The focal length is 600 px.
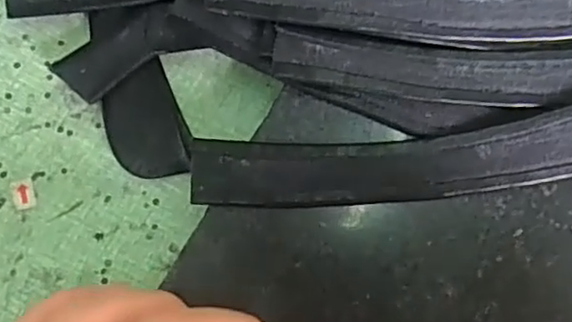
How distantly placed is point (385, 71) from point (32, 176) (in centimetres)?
14.5

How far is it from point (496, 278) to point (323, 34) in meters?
0.111

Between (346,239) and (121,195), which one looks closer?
(346,239)

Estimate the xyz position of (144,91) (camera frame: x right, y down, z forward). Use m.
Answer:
(-0.057, -0.028, 0.251)

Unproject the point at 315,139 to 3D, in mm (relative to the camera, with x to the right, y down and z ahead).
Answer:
(11, -8, 228)

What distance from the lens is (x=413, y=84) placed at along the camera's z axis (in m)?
0.223

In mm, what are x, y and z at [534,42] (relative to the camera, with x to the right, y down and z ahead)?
(97, -46, 225)

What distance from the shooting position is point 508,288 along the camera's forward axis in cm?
21.6

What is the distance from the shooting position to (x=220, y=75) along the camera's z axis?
25.8 centimetres

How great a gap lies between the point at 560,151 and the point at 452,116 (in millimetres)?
43

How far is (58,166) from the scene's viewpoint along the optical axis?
253 millimetres

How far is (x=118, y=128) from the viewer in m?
0.250

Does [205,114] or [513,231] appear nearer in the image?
[513,231]

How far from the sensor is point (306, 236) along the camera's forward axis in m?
0.221

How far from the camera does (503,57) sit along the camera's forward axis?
0.225m

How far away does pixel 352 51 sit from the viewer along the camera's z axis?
0.737ft

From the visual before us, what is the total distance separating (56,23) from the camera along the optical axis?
26.4 centimetres

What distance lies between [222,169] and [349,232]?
5.2 centimetres

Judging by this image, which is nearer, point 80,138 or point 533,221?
point 533,221

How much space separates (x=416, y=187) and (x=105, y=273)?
125 mm

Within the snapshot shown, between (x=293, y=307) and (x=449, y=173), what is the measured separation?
75 millimetres
